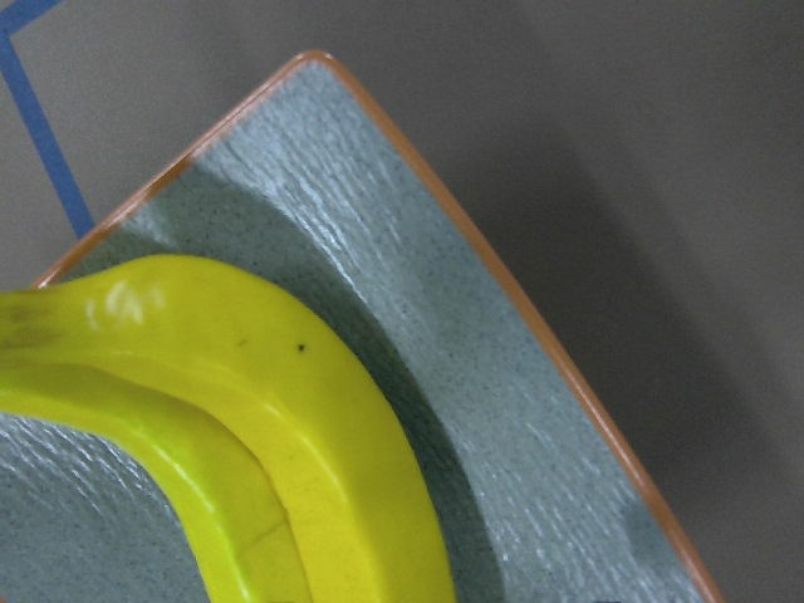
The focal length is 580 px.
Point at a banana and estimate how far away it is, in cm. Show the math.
Position in the image: (194, 329)
Endpoints: (77, 278), (446, 557)
Apparent size = √((446 - 77)² + (557 - 278)²) = 463 px
Actual size ≈ 10.4 cm
Depth = focal length · actual size / apparent size = 580 · 10.4 / 463 = 13.0 cm
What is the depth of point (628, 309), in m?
0.207
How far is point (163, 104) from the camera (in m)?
0.227
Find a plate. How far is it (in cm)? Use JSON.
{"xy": [305, 191], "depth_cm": 14.1}
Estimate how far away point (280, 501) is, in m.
0.129
